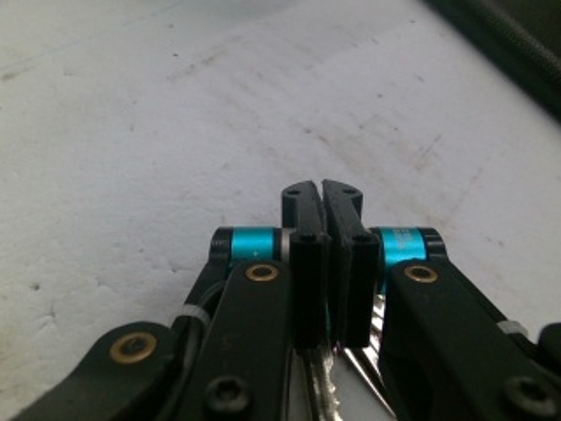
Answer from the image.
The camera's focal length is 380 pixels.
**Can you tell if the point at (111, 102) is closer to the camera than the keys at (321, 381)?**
nope

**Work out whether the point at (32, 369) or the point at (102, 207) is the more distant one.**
point at (102, 207)

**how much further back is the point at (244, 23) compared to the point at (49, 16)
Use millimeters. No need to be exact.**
27

